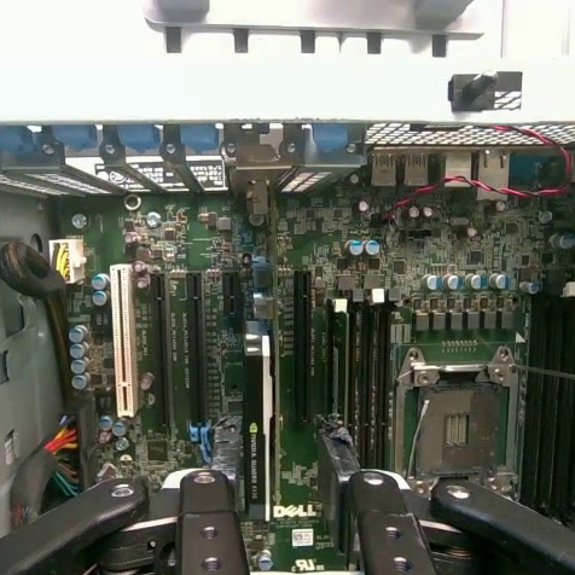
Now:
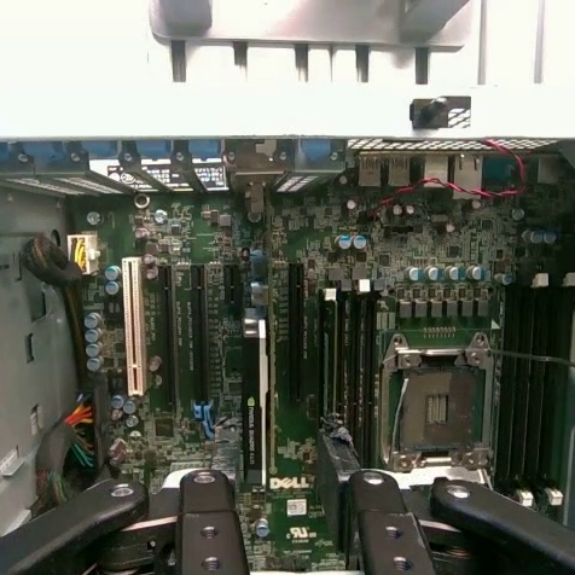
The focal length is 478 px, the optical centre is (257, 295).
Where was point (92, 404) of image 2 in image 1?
[77, 426]
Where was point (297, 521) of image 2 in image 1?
[303, 552]
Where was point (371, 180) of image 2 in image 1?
[385, 179]
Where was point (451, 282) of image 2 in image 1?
[472, 291]
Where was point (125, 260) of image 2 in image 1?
[113, 267]
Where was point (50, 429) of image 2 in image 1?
[27, 457]
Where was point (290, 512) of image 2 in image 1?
[295, 543]
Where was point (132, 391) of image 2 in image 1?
[121, 412]
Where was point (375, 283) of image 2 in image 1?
[389, 292]
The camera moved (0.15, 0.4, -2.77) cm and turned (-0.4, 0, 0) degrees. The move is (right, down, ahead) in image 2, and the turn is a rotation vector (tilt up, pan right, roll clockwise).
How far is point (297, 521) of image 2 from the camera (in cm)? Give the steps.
In image 1: (303, 552)
Lens distortion: small
With the camera's turn undone = (303, 552) rotated by (0.4, 0, 0) degrees = (303, 548)
Shift in y = 548 - 521 = 27 px
Pixels from centre = 548 - 295 = 253 px
Depth = (focal length · move down - pixels from centre · move ahead) / shift = (478 · 0.4 - 253 · (-2.77)) / 27 = (191.2 - (-700.81)) / 27 = 892.01 / 27 = 33.0 cm
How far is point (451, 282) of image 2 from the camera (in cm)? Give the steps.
In image 1: (472, 291)
Lens distortion: small
With the camera's turn undone = (472, 291) rotated by (0.4, 0, 0) degrees = (472, 288)
Shift in x = 472 - 451 = 21 px
Pixels from centre = 472 - 257 = 215 px
Depth = (focal length · move right - pixels from centre · move ahead) / shift = (478 · 0.15 - 215 · (-2.77)) / 21 = (71.7 - (-595.55)) / 21 = 667.25 / 21 = 31.8 cm
